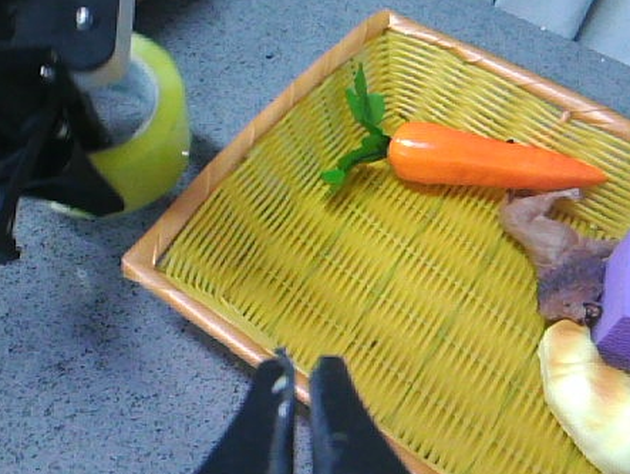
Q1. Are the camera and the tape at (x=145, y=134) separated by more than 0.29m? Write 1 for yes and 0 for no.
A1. 1

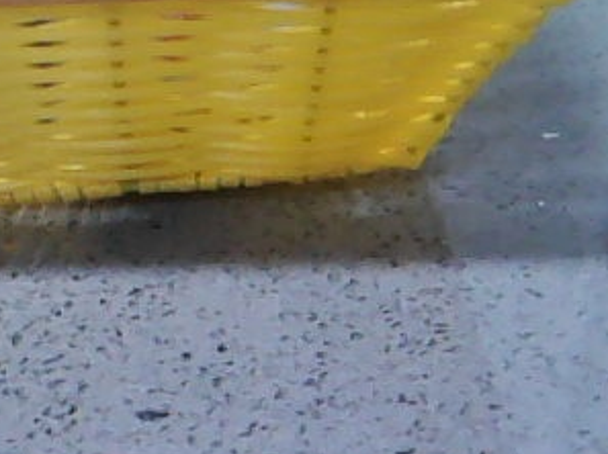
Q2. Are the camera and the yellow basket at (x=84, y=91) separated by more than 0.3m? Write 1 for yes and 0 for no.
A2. 0

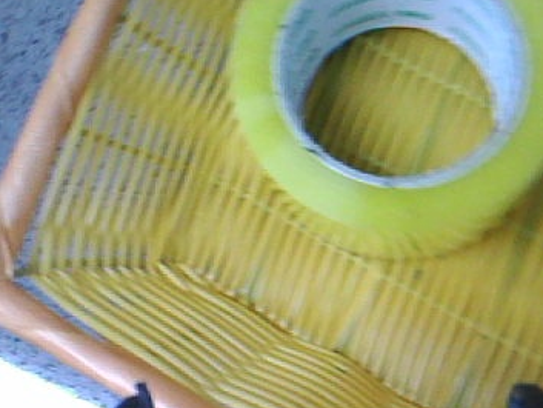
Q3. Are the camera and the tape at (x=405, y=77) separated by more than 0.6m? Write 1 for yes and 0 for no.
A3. 0

